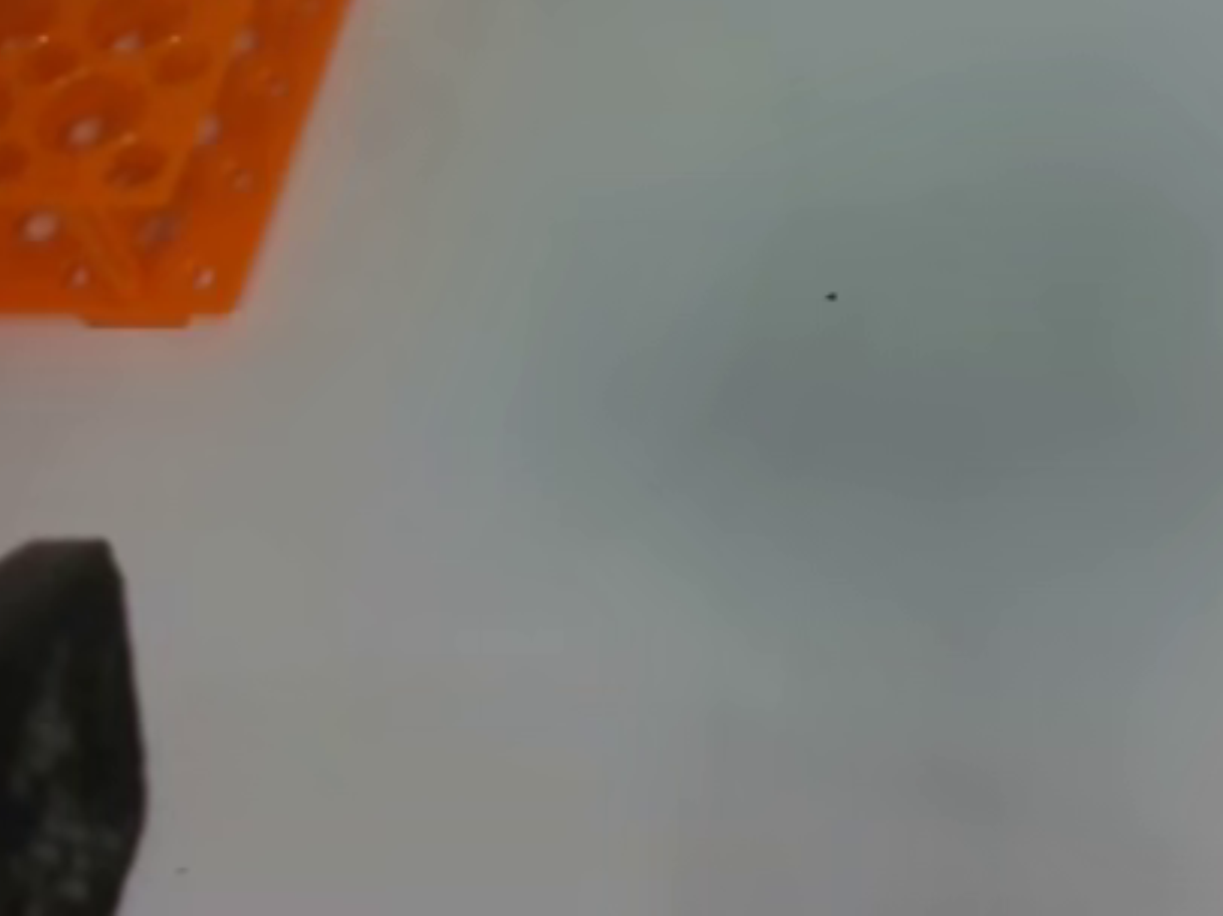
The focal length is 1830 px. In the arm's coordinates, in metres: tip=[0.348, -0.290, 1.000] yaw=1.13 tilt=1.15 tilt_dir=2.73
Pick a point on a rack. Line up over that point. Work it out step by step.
Rack: at (64, 116)
Spot straight below the gripper: below the image
Error right in the image ≈ -0.191 m
Error up in the image ≈ 0.288 m
Image right, in the arm's axes = (cos(yaw), sin(yaw)) = (cos(1.13), sin(1.13)) = (0.427, 0.904)
Image up, in the arm's axes = (-sin(yaw), cos(yaw)) = (-0.904, 0.427)
Move = error right × image right + error up × image up = -0.191 × (0.427, 0.904) + 0.288 × (-0.904, 0.427) = (-0.342, -0.050) m
New position = tip + move = (0.348, -0.290) + (-0.342, -0.050) = (0.006, -0.340) m
Distance to move = √((-0.342)² + (-0.050)²) = 0.346 m
Already lined up (within 0.02 m)? 0.346 ≥ 0.02, so no
